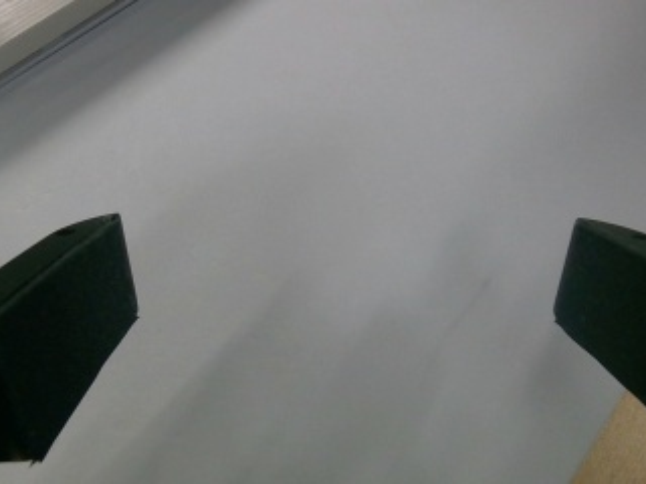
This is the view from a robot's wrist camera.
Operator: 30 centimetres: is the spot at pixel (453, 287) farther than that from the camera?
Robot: no
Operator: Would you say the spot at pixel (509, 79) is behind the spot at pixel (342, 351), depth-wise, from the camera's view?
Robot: yes
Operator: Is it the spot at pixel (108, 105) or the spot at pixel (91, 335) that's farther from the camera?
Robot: the spot at pixel (108, 105)
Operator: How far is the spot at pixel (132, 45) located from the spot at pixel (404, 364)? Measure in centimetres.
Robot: 17.8 centimetres
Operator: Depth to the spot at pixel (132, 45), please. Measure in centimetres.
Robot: 19.3 centimetres
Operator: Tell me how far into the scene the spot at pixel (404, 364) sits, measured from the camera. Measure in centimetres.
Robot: 12.5 centimetres
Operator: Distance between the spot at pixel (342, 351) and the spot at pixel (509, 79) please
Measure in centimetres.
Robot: 12.8 centimetres
